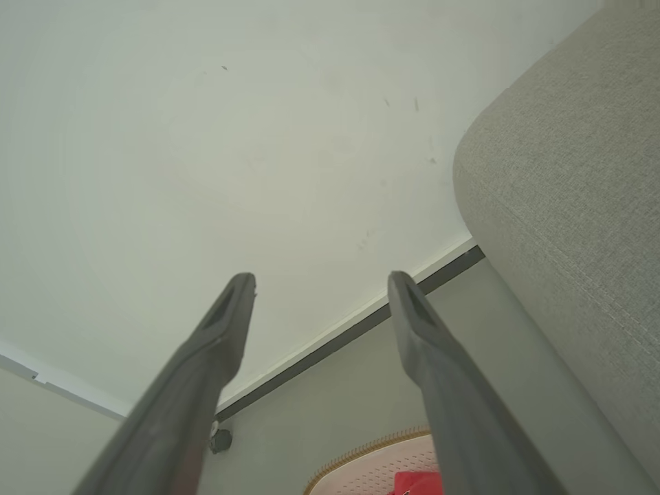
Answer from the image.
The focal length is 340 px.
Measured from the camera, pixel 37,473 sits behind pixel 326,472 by 10 inches.
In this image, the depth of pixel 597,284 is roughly 8 inches.
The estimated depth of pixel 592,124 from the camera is 10 inches.
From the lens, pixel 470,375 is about 3 inches away.
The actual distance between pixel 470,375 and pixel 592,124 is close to 11 inches.
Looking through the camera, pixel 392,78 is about 21 inches away.
